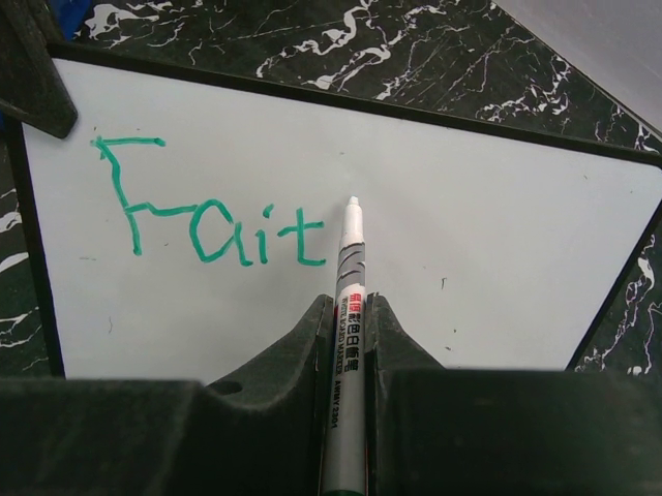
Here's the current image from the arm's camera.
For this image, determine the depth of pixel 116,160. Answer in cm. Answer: roughly 18.9 cm
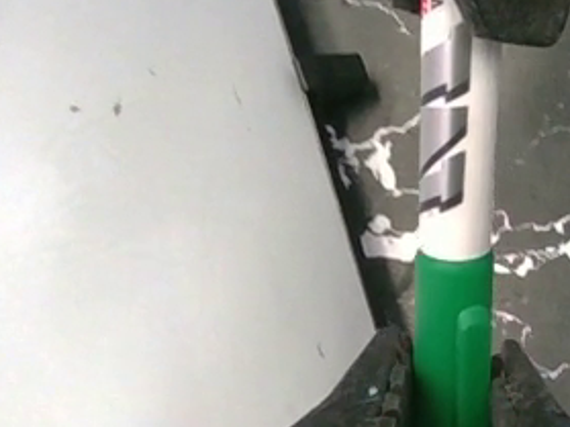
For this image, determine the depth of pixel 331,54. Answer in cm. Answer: roughly 33.5 cm
